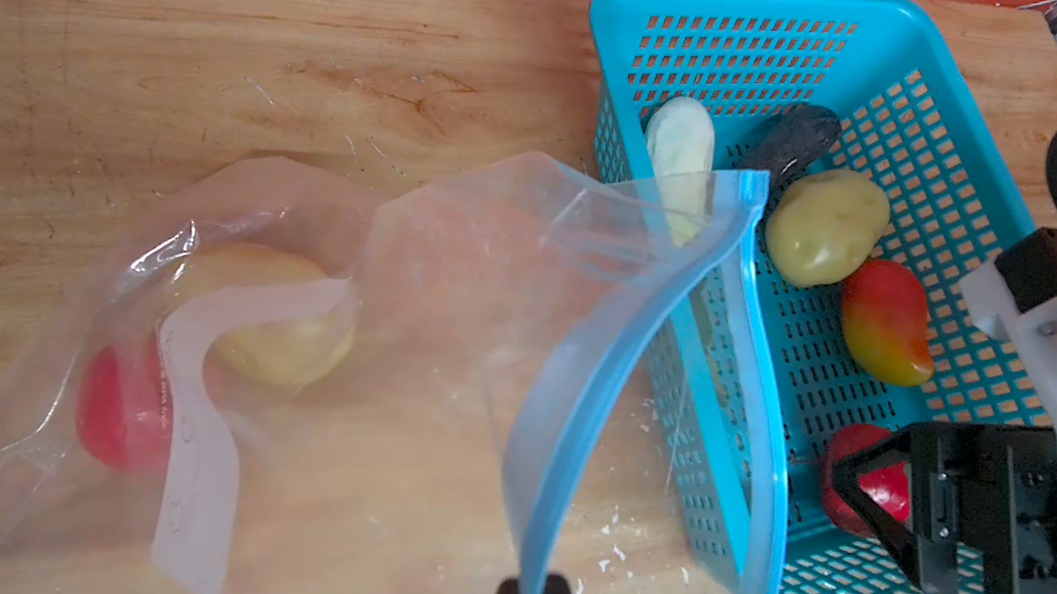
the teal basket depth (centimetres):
38
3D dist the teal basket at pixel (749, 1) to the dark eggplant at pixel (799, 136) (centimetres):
11
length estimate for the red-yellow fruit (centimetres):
8
